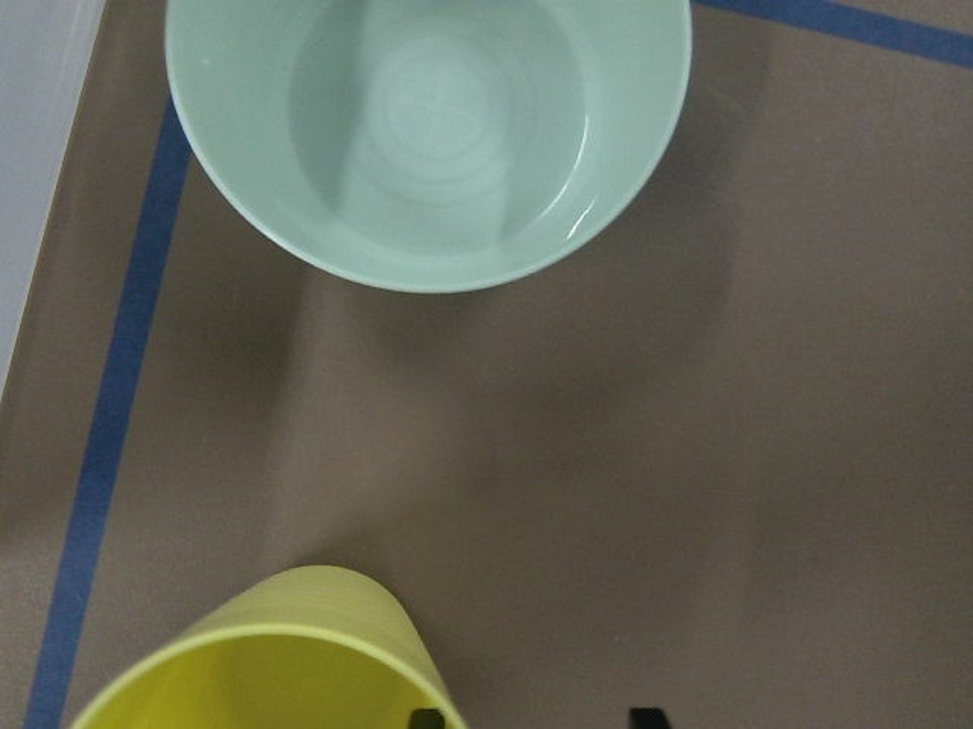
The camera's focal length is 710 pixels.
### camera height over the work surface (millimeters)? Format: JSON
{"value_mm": 203}

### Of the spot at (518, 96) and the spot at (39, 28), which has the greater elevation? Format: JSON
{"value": "spot at (39, 28)"}

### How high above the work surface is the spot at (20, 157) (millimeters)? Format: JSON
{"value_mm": 19}

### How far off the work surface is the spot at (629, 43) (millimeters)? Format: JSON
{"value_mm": 24}

